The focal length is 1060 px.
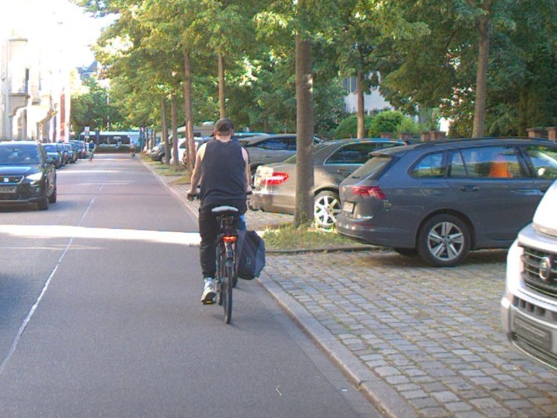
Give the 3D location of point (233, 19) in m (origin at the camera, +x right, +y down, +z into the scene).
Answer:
(-1.08, -4.38, 25.57)

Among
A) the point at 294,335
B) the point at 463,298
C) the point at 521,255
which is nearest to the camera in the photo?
the point at 521,255

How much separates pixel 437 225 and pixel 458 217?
268 mm

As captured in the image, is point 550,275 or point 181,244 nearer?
point 550,275

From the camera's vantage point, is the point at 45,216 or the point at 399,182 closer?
the point at 399,182

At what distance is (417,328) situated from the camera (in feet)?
28.7

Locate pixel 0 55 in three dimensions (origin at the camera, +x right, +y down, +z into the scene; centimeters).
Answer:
(-1709, -896, 6367)

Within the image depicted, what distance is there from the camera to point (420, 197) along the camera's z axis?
13.0 meters

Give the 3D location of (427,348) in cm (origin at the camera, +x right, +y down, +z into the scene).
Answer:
(107, 96, 803)

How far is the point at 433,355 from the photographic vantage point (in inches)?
301

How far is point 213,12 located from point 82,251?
11472mm

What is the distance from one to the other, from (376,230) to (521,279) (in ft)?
21.8

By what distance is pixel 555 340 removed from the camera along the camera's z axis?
5.79 m

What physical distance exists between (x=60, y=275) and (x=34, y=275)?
30 centimetres

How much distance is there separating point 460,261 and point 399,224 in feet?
2.71

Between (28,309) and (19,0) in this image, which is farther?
(19,0)

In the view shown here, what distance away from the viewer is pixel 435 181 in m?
13.1

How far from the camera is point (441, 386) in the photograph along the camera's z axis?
6.96m

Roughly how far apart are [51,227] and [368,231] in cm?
825

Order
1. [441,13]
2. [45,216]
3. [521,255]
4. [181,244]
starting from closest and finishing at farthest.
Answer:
[521,255]
[181,244]
[45,216]
[441,13]

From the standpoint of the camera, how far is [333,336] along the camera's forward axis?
8.65 meters

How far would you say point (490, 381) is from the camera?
6.88 metres

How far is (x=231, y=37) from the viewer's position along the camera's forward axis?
1006 inches
